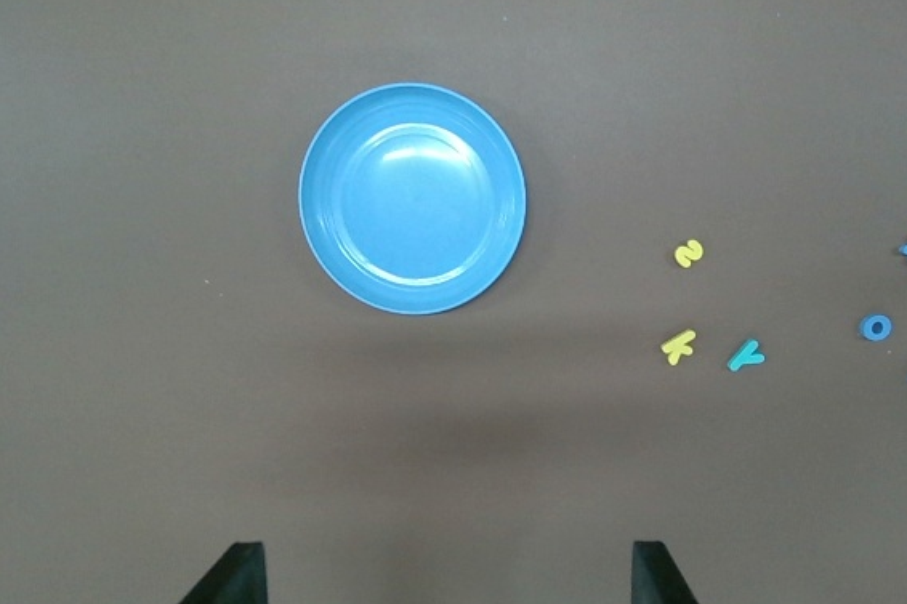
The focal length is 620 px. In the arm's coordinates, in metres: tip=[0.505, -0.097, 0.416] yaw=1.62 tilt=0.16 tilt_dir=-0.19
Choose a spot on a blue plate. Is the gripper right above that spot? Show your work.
Blue plate: pixel (412, 181)
Spot straight below the gripper: (495, 282)
Offset right in the image ≈ -0.073 m
Offset up in the image ≈ 0.089 m
Image right, in the arm's axes = (cos(yaw), sin(yaw)) = (cos(1.62), sin(1.62)) = (-0.049, 0.999)
Image up, in the arm's axes = (-sin(yaw), cos(yaw)) = (-0.999, -0.049)
Move = offset right × image right + offset up × image up = -0.073 × (-0.049, 0.999) + 0.089 × (-0.999, -0.049) = (-0.085, -0.077) m
Target = tip + move = (0.505, -0.097) + (-0.085, -0.077) = (0.420, -0.174) m
Distance to move = √((-0.085)² + (-0.077)²) = 0.115 m
Lined up (within 0.02 m)? 0.115 ≥ 0.02, so no
